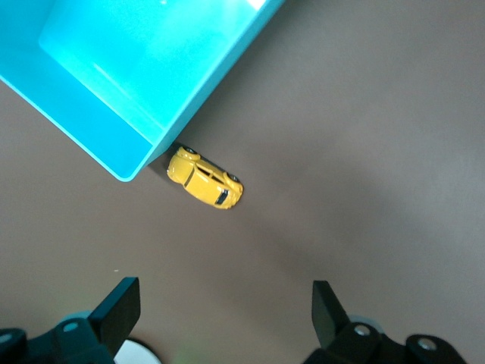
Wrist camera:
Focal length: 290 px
How wide is the yellow beetle car from the gripper's point of view?
A) 5 cm B) 19 cm C) 37 cm D) 10 cm
Answer: A
longest dimension the yellow beetle car
A) 11 cm B) 5 cm
Answer: A
From where this photo was taken, how far away is the yellow beetle car?
A) 39 cm B) 26 cm C) 82 cm D) 56 cm
Answer: A
